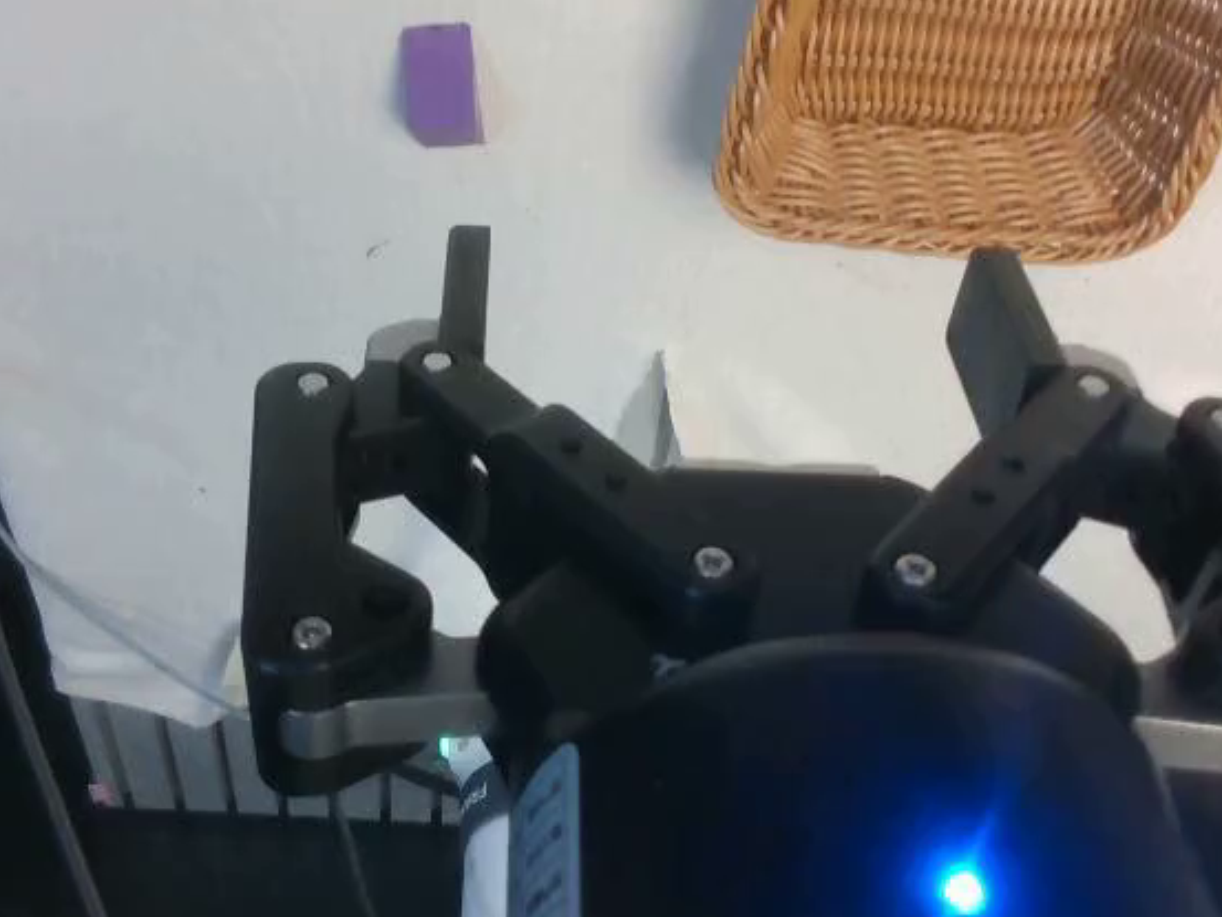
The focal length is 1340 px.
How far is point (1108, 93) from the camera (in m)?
0.568
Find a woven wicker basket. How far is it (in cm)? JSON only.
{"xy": [924, 215], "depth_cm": 56.5}
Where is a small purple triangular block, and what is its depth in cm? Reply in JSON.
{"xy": [440, 82], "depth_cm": 56.7}
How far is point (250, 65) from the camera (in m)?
0.582
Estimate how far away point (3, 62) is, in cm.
58.6
